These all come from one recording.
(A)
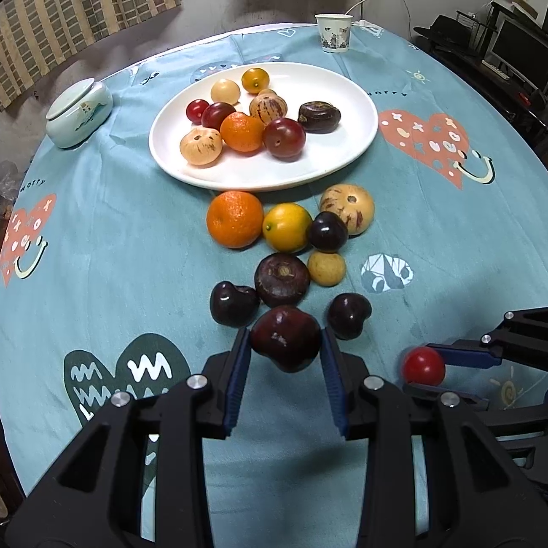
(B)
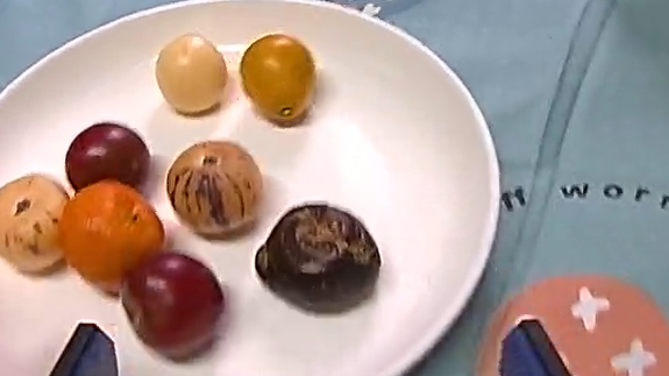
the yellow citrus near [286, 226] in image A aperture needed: 3.3 cm
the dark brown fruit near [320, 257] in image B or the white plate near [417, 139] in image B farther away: the white plate
